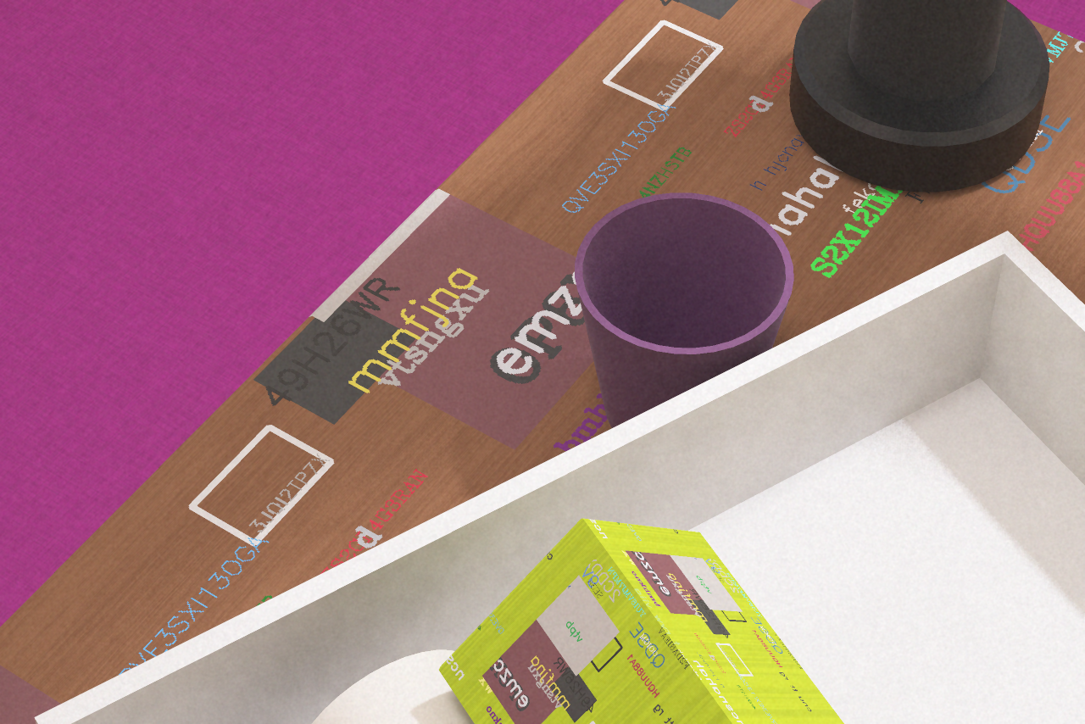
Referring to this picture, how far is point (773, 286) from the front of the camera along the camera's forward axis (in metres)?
0.945

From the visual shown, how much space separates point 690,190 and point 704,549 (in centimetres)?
27.5

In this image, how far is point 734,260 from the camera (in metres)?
0.964

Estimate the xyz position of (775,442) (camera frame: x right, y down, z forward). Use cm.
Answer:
(8.7, 3.0, 93.7)

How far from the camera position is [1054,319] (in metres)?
0.927

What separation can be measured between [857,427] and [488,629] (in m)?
0.230

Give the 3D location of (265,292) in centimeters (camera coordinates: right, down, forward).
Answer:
(-22.9, -5.7, 208.5)

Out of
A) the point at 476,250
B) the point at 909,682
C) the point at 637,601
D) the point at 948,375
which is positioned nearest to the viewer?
the point at 637,601

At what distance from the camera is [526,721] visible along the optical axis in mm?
778

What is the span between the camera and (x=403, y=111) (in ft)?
7.298

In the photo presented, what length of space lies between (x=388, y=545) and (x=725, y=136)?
312 mm

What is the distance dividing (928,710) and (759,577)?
8.1 centimetres

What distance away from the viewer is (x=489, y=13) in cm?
230.7

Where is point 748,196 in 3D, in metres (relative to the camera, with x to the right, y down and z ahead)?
(0.087, -0.070, 1.062)

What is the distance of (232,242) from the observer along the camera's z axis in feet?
6.962

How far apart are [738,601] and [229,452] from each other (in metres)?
0.250

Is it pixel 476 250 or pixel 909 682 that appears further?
pixel 476 250

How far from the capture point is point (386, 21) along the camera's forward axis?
2.301m

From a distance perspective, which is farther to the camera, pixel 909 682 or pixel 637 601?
pixel 909 682

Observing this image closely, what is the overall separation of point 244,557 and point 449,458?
89mm

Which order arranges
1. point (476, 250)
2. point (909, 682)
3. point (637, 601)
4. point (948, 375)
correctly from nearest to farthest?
point (637, 601)
point (909, 682)
point (948, 375)
point (476, 250)

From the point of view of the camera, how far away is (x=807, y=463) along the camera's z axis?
0.961 metres
